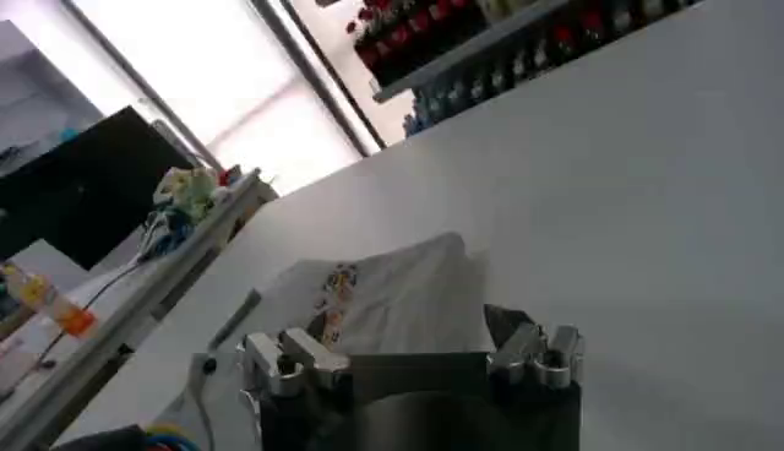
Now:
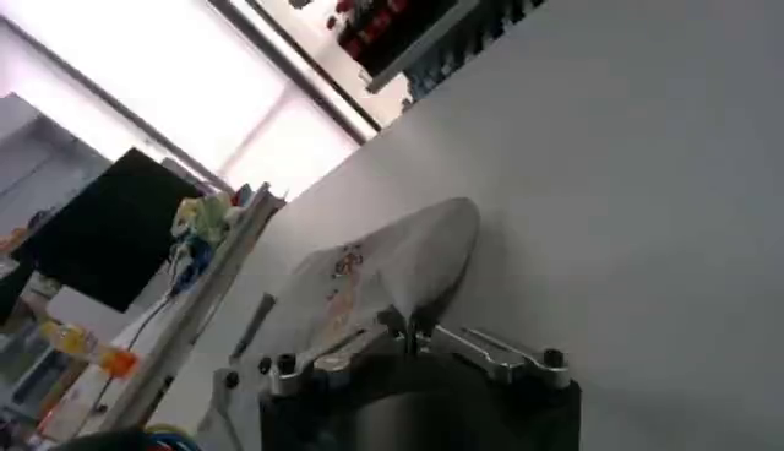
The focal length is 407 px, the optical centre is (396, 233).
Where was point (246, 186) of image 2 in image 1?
[237, 168]
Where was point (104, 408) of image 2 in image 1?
[52, 365]
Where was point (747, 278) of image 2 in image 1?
[672, 367]
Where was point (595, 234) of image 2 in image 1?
[563, 301]
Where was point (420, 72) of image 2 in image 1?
[428, 92]
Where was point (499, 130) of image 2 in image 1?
[495, 182]
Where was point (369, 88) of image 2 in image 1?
[376, 97]
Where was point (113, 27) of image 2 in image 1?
out of view
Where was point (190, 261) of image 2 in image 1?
[167, 232]
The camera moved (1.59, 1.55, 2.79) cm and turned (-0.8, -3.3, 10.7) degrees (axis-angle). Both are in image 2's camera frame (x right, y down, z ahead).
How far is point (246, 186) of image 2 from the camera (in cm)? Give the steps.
In image 1: (237, 168)
Lens distortion: small
Corrected for the turn = (237, 168) rotated by (0.8, 3.3, -10.7) degrees = (254, 192)
Shift in x = 254 - 246 = 8 px, too small to triangulate
Depth ≈ 150.0 cm
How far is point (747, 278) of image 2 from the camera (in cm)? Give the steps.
In image 1: (672, 367)
Lens distortion: small
Corrected for the turn = (672, 367) rotated by (0.8, 3.3, -10.7) degrees = (727, 309)
Shift in y = 309 - 278 = 31 px
Pixels from centre = 309 - 233 = 76 px
Depth = (focal length * move down - pixels from centre * move ahead) / shift = (407 * 1.55 - 76 * 2.79) / 31 = (630.85 - 212.04) / 31 = 418.81 / 31 = 13.5 cm
